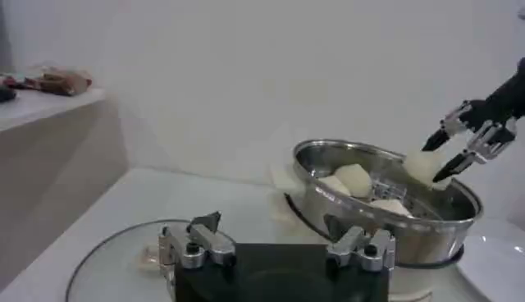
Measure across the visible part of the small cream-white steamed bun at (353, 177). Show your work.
Physical size ~ 6.9 cm
Endpoints: (344, 166), (368, 195)
Size in pixels = sqrt((368 - 344)**2 + (195 - 166)**2) = 38 px
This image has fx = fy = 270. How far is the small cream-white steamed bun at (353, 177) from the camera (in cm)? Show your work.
Distance from the camera = focal length * physical size / size in pixels = 270 * 6.9 / 38 = 49.0 cm
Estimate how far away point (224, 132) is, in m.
0.74
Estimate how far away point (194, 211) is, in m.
0.63
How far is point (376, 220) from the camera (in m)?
0.32
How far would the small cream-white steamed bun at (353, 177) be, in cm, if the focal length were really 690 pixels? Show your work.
Distance from the camera = focal length * physical size / size in pixels = 690 * 6.9 / 38 = 125.3 cm
